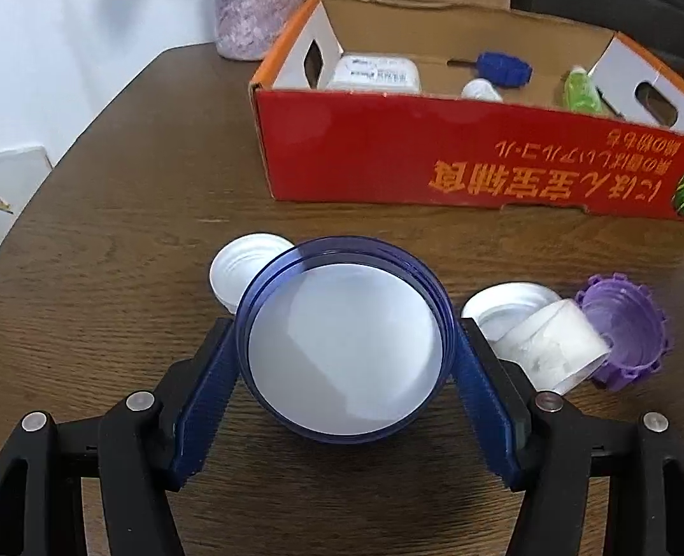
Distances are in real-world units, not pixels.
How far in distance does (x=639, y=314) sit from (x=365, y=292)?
128 mm

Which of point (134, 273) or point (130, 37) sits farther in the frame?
point (130, 37)

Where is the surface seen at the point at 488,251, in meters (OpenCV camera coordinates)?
(0.075, -0.012, 0.192)

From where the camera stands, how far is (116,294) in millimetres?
177

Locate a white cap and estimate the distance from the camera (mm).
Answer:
(245,265), 167 mm

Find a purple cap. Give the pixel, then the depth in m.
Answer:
(625,332), 0.140 m

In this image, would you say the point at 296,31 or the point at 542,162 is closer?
the point at 542,162

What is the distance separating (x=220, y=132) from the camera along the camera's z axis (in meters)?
0.265

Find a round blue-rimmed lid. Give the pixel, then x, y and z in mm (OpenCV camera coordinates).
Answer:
(343, 363), at (0, 27, 122)

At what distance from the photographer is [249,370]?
118 millimetres

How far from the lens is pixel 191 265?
7.41 inches

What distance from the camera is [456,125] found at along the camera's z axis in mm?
164

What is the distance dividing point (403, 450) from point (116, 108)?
14.54 inches

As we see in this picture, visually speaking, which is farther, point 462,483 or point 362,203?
point 362,203

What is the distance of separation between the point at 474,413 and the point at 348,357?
0.044 metres

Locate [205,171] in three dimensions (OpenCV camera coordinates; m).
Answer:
(-0.089, -0.068, 0.237)

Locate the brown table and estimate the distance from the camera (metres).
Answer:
[346, 550], 0.111 metres

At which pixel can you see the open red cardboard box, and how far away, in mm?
[474, 153], 177 mm

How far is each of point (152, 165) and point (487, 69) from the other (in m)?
0.293

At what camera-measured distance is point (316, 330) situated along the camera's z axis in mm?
127

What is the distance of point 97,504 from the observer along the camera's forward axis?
114mm

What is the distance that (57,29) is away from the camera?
0.381m
